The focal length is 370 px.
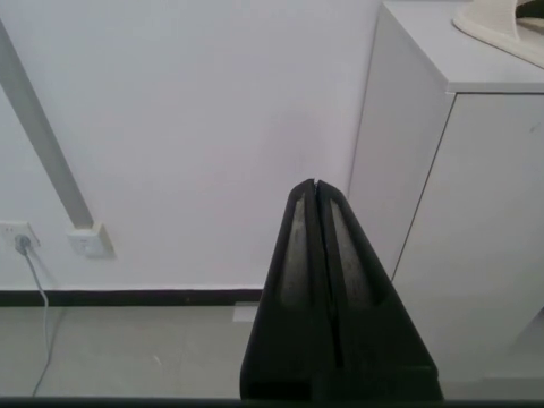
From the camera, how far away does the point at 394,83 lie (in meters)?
0.466

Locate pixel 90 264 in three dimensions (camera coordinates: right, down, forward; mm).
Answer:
(-453, 151, 927)

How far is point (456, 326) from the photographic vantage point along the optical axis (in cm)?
58.9

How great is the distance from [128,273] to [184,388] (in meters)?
0.315

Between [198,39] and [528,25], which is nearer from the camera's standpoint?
[528,25]

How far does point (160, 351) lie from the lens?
0.950 metres

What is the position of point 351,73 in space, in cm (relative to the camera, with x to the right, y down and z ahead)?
(13.0, -21.3, 59.7)

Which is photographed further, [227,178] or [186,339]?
[186,339]

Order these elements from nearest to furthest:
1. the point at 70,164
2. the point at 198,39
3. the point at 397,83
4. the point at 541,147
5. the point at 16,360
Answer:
the point at 541,147, the point at 397,83, the point at 198,39, the point at 70,164, the point at 16,360

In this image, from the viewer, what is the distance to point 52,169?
27.88 inches

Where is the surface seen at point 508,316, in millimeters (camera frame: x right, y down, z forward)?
(379, 181, 572)

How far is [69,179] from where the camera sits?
2.424ft

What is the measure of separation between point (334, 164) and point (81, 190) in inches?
20.43

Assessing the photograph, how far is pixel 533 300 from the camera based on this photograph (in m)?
0.543

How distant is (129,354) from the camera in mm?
947

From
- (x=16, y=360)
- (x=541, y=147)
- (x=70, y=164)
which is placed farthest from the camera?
(x=16, y=360)

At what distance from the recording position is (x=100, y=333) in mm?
986

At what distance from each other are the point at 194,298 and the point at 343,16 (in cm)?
77.8

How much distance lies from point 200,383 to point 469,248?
0.724m

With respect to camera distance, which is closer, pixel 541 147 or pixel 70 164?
pixel 541 147

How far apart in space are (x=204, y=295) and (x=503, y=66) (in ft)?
2.839

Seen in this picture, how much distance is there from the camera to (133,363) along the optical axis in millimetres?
931

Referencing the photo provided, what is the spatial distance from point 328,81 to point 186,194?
0.366 metres
